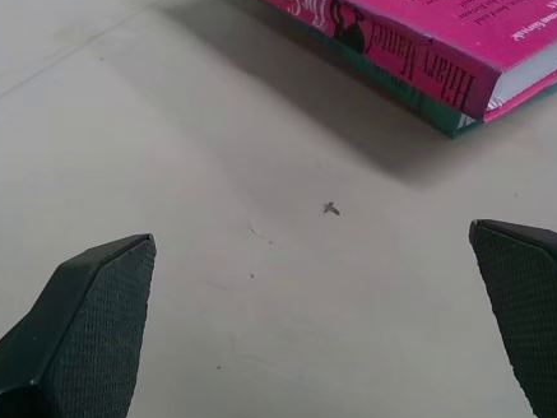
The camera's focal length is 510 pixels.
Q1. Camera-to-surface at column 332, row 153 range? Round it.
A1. roughly 24 cm

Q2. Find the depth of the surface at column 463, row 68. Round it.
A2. roughly 21 cm

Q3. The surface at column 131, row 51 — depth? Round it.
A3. roughly 31 cm

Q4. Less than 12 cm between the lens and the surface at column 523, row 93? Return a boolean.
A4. false

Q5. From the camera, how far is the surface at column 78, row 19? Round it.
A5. roughly 33 cm

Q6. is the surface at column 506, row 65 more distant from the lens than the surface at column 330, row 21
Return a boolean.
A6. false

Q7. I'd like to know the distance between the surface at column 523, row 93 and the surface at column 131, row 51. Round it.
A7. roughly 22 cm

